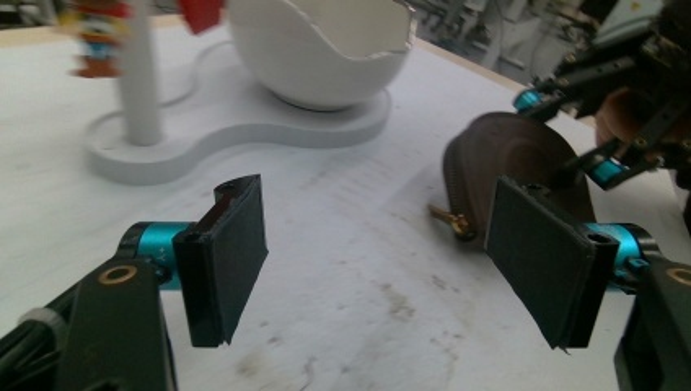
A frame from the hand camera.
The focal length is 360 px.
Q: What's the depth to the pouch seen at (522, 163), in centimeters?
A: 22.1 centimeters
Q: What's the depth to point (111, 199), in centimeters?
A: 18.1 centimeters
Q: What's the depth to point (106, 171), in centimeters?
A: 18.8 centimeters
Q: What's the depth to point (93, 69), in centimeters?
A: 13.9 centimeters
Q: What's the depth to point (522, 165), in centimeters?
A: 22.1 centimeters
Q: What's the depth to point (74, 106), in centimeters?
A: 22.8 centimeters
